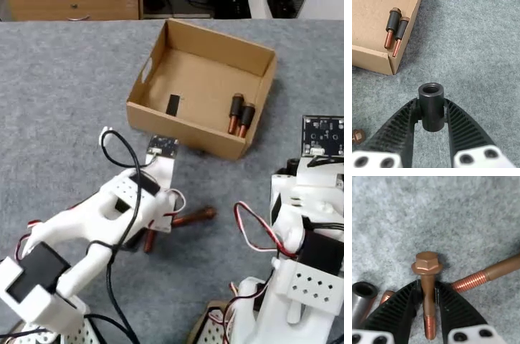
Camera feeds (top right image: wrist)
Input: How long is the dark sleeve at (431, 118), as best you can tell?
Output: I'd put the dark sleeve at (431, 118) at 4.1 cm.
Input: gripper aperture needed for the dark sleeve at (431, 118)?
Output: Probably around 1.8 cm.
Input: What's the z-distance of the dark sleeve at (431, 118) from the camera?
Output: Looks like 12.7 cm.
